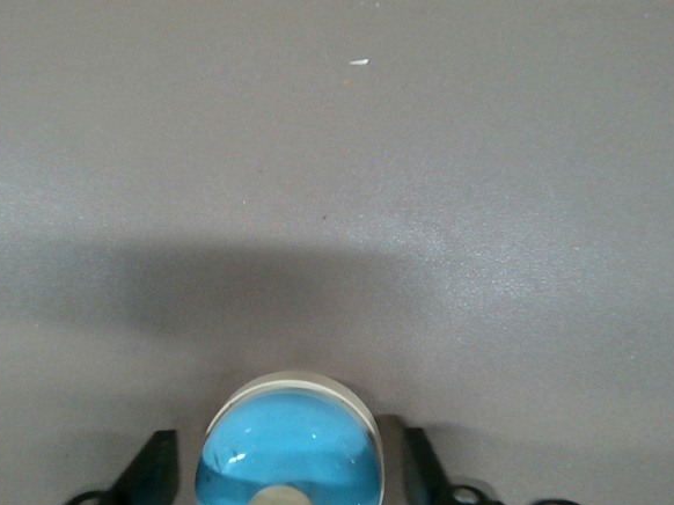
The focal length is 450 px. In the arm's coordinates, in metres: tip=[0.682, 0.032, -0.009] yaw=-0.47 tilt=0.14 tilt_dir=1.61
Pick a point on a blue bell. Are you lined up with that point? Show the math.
Blue bell: at (290, 467)
Going straight down, the gripper lands at: (289, 442)
Offset right in the picture ≈ 0.005 m
Offset up in the picture ≈ 0.008 m, ignoring height (the point only appears below the landing spot because of the viewpoint)
Picture right, in the arm's axes = (cos(yaw), sin(yaw)) = (cos(-0.47), sin(-0.47)) = (0.892, -0.453)
Picture up, in the arm's axes = (-sin(yaw), cos(yaw)) = (0.453, 0.892)
Move = offset right × picture right + offset up × picture up = 0.005 × (0.892, -0.453) + 0.008 × (0.453, 0.892) = (0.008, 0.005) m
New position = tip + move = (0.682, 0.032) + (0.008, 0.005) = (0.690, 0.037) m
Distance to move = √(0.008² + 0.005²) = 0.009 m
Lined up (within 0.02 m)? 0.009 < 0.02, so yes
